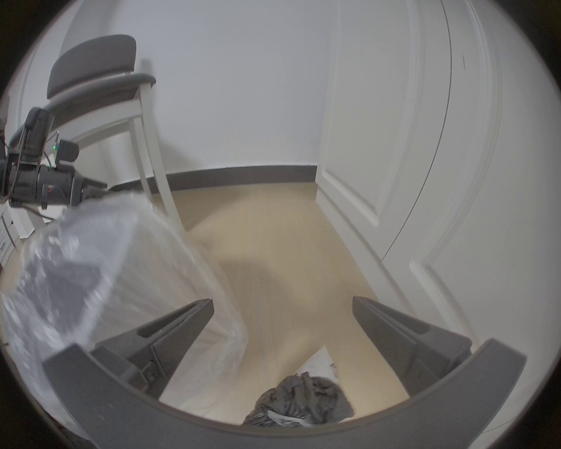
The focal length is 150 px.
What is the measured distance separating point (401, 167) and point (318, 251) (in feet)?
0.93

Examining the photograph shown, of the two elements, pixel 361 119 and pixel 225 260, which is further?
pixel 225 260

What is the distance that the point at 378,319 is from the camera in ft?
0.21

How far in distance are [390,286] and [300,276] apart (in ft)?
0.64

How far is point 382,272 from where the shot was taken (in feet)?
0.89

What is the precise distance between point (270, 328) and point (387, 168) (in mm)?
363

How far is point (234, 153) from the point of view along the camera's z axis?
0.64m

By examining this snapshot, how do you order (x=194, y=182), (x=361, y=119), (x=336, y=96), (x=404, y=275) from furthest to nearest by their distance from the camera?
1. (x=194, y=182)
2. (x=336, y=96)
3. (x=361, y=119)
4. (x=404, y=275)

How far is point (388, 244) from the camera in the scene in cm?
24.7

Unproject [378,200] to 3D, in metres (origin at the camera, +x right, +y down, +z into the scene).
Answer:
(0.194, -0.050, 0.265)

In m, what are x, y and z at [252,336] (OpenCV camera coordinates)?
(-0.051, 0.198, 0.232)

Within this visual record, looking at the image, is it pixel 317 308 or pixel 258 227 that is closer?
pixel 317 308

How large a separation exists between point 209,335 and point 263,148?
2.295ft

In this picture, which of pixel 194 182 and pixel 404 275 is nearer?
pixel 404 275

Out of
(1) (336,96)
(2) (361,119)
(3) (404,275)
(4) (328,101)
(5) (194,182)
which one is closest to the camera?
(3) (404,275)

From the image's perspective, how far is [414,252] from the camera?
189 mm

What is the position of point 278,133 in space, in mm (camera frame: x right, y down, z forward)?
(-10, -413, 618)

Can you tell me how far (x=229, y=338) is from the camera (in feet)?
0.69

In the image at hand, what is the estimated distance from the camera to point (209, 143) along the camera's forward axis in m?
0.59

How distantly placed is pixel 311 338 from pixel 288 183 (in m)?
0.69

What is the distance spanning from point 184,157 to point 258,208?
44.6 cm

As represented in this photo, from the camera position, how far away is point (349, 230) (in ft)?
1.29

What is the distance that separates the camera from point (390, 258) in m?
0.24
